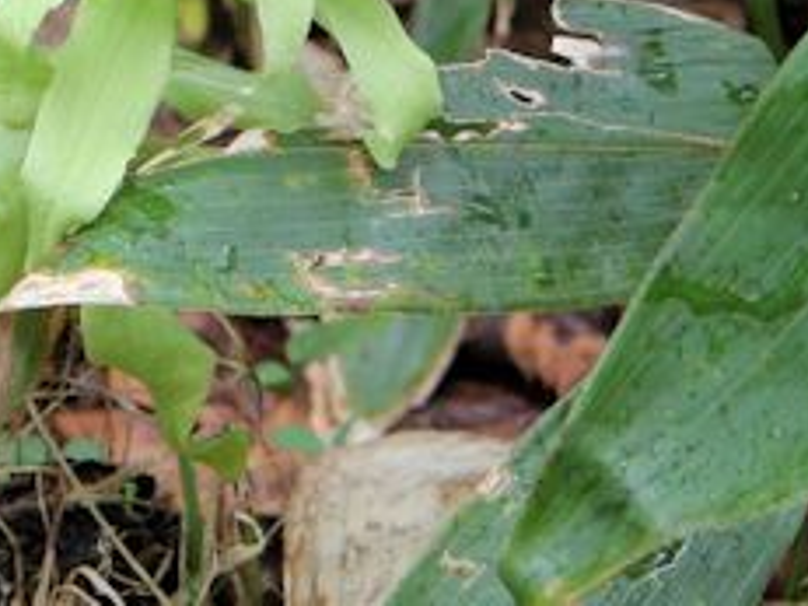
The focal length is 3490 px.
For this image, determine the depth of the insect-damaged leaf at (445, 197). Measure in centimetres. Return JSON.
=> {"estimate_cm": 71.2}
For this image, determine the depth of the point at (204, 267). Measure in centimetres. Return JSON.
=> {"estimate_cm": 68.6}
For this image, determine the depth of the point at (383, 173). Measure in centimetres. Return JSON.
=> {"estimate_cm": 71.3}
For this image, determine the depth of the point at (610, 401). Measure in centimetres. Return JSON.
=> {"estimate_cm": 62.6}
